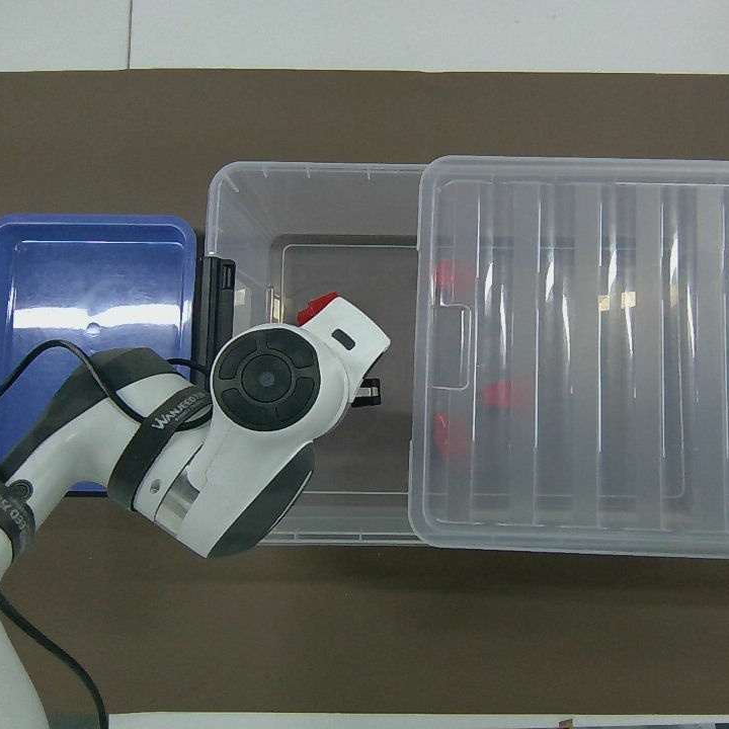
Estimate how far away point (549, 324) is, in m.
0.76
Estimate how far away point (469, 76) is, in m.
0.89
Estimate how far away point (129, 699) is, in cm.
80.9
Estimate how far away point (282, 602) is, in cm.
82.5
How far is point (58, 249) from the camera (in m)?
0.87
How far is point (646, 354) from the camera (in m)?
0.68
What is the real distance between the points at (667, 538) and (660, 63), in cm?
61.5
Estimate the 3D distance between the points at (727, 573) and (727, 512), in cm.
22.0
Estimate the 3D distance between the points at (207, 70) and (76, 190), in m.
0.23
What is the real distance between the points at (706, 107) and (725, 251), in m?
0.30
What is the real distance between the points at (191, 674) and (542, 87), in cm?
84.3
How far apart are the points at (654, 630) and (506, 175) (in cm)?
55.4
